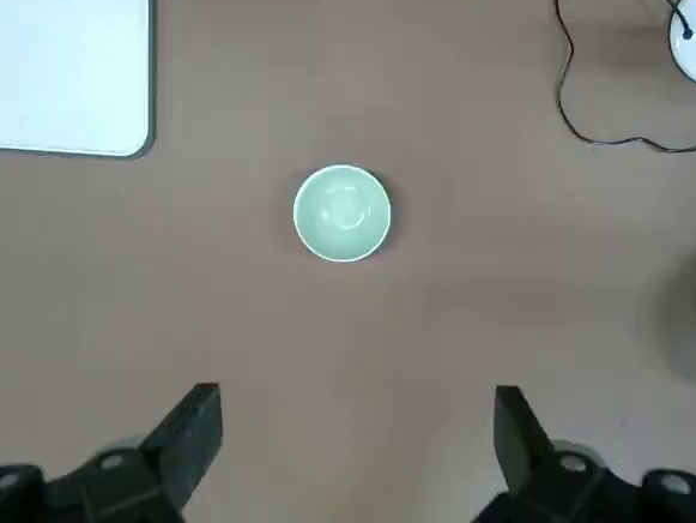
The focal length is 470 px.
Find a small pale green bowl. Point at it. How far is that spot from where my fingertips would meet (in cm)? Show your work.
Where the fingertips would meet: pixel (360, 392), depth ~ 15.6 cm
Small pale green bowl: pixel (342, 210), depth ~ 62.1 cm
Forward = object depth - fingertip depth = 62.1 - 15.6 = 46.5 cm
Right of the fingertips ~ -4.9 cm
Down from the fingertips ~ -9.2 cm
Straight-line distance = sqrt(forward**2 + right**2 + down**2) = sqrt(46.5**2 + (-4.9)**2 + (-9.2)**2) = 47.7 cm
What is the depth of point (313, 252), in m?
0.600
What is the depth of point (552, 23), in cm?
59.6
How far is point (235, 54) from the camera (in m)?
0.605
